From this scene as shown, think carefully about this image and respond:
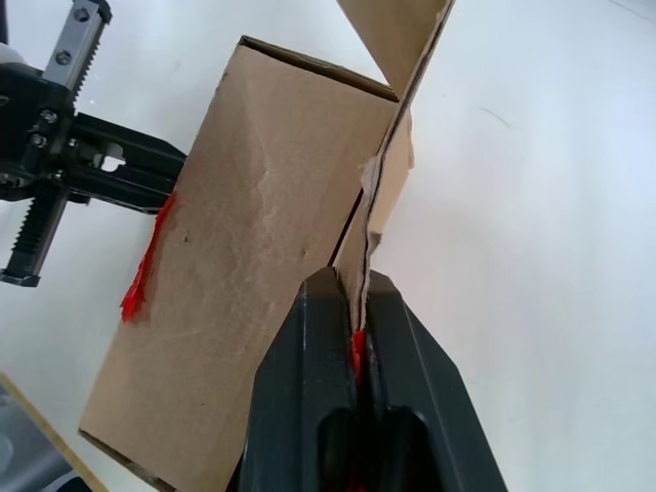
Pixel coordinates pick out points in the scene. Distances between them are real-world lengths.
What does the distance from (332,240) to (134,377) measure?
74 mm

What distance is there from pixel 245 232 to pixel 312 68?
0.056 metres

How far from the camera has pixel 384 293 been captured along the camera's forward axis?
74 millimetres

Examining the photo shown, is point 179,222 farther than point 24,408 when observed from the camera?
No

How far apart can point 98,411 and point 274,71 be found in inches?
4.73

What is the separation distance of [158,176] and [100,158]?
0.105 ft

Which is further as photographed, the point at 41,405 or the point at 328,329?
the point at 41,405

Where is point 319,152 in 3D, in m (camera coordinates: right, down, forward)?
(-0.001, -0.028, 0.122)

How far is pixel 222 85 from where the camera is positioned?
0.136 m

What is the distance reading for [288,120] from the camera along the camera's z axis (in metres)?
0.127

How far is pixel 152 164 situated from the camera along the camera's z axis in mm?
182

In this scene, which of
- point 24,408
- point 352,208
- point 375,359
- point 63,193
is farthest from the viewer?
point 24,408

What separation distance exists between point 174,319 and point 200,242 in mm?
25

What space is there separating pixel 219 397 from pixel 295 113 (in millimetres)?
87

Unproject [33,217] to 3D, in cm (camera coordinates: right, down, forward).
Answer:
(-13.7, -1.3, 19.0)

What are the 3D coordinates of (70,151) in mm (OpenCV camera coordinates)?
(-112, -42, 178)

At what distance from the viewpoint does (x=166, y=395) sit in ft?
0.388

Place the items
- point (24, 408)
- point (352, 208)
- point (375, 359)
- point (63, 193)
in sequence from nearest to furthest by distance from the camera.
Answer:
point (375, 359) < point (352, 208) < point (63, 193) < point (24, 408)

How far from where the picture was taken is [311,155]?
4.83 inches

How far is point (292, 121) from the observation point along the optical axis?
0.414 ft

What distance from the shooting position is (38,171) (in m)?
0.166

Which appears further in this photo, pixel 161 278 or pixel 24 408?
pixel 24 408

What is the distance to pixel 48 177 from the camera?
174mm
